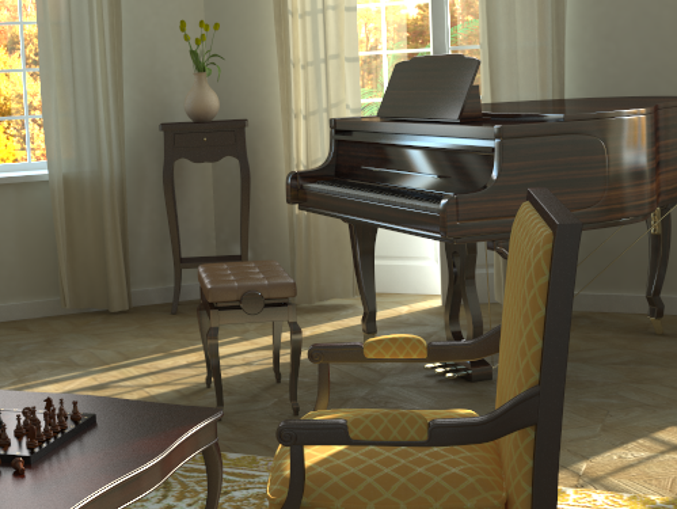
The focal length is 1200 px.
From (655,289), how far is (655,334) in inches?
9.0

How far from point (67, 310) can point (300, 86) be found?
6.37ft

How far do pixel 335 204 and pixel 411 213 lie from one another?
70 centimetres

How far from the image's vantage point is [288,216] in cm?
715

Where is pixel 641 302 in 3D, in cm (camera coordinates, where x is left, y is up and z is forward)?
(-162, -25, 674)

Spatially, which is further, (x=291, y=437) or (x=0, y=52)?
(x=0, y=52)

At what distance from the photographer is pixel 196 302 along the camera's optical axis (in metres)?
7.44

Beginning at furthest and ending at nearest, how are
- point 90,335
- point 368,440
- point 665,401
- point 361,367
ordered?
point 90,335, point 361,367, point 665,401, point 368,440

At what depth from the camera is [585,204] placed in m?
4.78

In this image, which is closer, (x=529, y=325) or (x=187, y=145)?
(x=529, y=325)

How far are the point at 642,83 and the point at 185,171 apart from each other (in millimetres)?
2724

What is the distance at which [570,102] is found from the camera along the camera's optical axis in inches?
230

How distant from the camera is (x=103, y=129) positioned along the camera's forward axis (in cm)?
696

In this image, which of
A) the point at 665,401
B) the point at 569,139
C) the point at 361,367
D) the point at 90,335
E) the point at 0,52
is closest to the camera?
the point at 569,139

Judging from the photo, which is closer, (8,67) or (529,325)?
(529,325)

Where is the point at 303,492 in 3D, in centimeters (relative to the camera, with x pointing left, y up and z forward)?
(7, -48, 247)

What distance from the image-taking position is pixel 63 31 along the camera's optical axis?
681 cm

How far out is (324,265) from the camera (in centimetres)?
718

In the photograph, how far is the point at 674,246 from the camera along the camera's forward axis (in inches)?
262

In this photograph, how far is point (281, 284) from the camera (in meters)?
4.87

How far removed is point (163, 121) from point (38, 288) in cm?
127

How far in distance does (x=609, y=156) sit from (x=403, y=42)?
8.87ft

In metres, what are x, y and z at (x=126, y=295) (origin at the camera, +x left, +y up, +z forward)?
(1.26, -0.24, 7.12)
